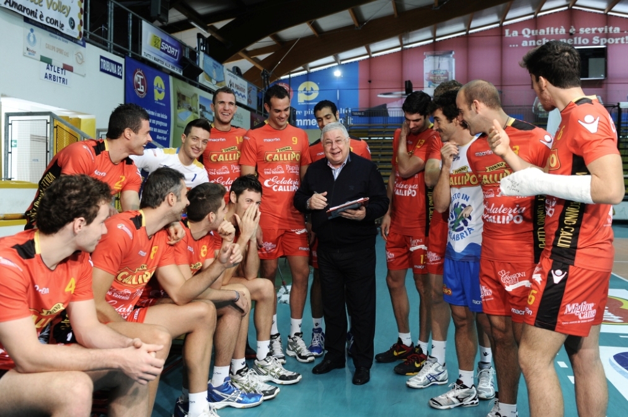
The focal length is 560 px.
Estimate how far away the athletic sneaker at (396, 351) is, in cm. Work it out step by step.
Edges: (375, 360), (413, 343)
Physical size parallel to the image plane: about 30.8 cm
Size in pixels = sqrt((413 - 375)^2 + (360 - 343)^2) = 42 px
Distance from the camera = focal length * physical size / size in pixels = 560 * 30.8 / 42 = 410.7 cm
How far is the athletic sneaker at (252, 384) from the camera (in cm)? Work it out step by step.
Edges: (236, 372), (273, 398)
Physical size parallel to the image plane: about 26.1 cm
Size in pixels = sqrt((273 - 236)^2 + (398 - 372)^2) = 45 px
Distance from the camera = focal length * physical size / size in pixels = 560 * 26.1 / 45 = 324.8 cm
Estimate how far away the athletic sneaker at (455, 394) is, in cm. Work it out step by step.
Edges: (428, 402), (478, 397)
Physical size parallel to the image plane: about 29.5 cm
Size in pixels = sqrt((478 - 428)^2 + (402 - 397)^2) = 50 px
Distance from the camera = focal length * physical size / size in pixels = 560 * 29.5 / 50 = 330.4 cm
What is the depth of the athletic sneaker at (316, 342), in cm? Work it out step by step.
Edges: (317, 328), (316, 357)
Physical size parallel to the image plane: about 20.8 cm
Size in pixels = sqrt((317 - 316)^2 + (357 - 328)^2) = 29 px
Distance from the camera = focal length * physical size / size in pixels = 560 * 20.8 / 29 = 401.7 cm
